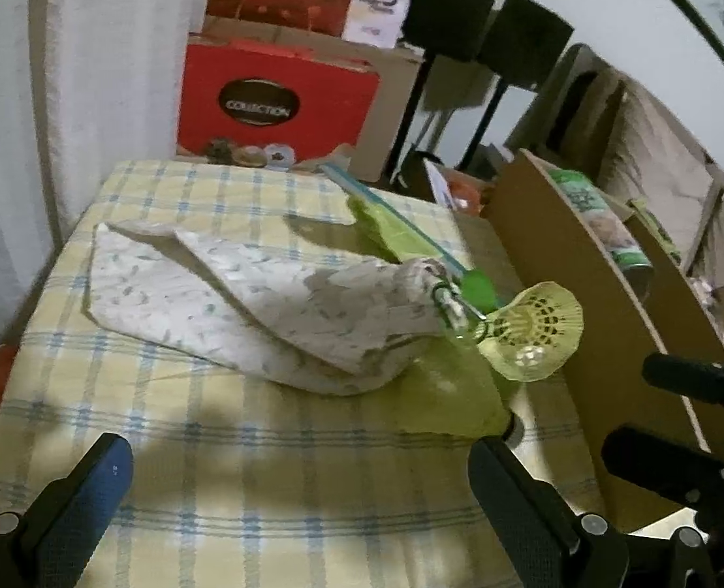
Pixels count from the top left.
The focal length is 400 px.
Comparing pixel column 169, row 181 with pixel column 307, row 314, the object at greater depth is pixel column 169, row 181.
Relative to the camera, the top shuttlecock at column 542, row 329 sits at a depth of 23.8 centimeters.
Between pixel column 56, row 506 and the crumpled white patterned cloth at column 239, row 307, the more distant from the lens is the crumpled white patterned cloth at column 239, row 307.
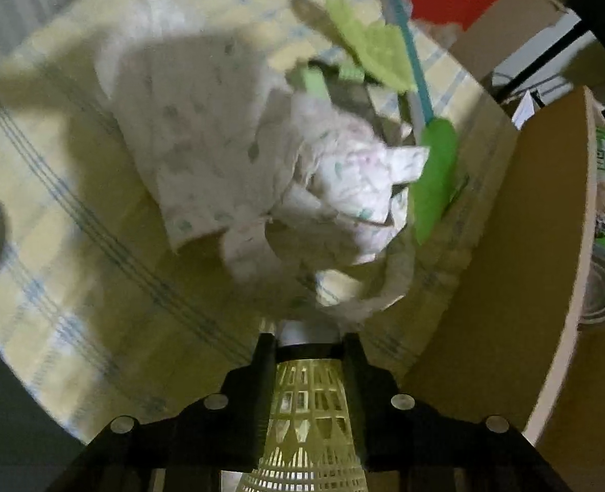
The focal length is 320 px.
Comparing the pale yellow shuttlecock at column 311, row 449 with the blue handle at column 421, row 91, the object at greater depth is the blue handle.
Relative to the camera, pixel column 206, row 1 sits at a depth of 16.3 centimeters.
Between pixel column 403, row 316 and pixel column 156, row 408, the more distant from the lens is pixel column 403, row 316.
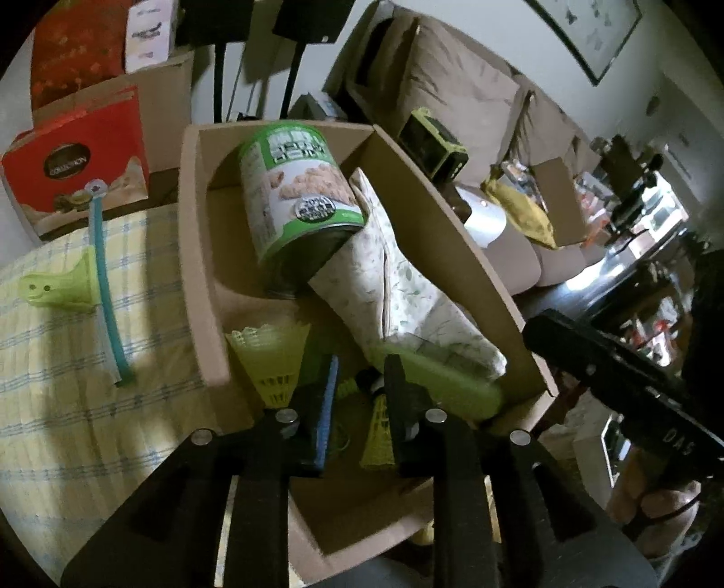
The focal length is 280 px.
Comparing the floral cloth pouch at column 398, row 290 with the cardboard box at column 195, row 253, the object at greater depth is the floral cloth pouch.
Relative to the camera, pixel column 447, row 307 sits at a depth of 21.9 centimeters.
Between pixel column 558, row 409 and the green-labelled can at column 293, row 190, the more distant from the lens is pixel column 558, row 409.
